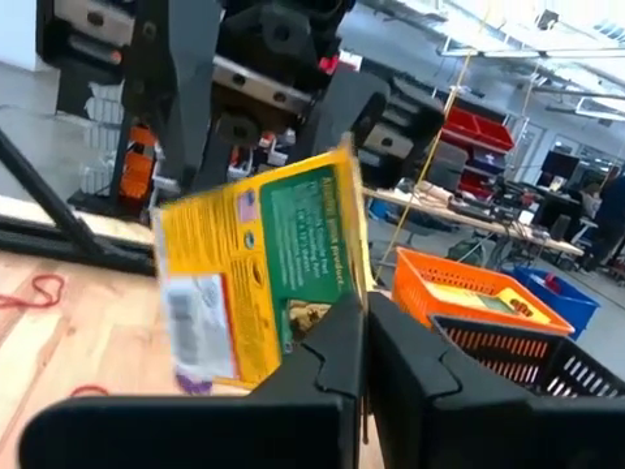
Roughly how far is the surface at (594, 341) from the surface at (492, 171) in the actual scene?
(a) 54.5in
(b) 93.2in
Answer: b
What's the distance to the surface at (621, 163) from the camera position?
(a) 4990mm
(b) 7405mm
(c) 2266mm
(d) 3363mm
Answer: a
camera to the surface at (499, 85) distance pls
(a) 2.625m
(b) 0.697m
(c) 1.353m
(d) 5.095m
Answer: d
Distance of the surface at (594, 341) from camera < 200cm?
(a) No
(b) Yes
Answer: a
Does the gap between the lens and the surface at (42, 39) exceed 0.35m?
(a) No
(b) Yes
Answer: a
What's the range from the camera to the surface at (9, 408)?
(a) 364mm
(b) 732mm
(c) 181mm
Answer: a
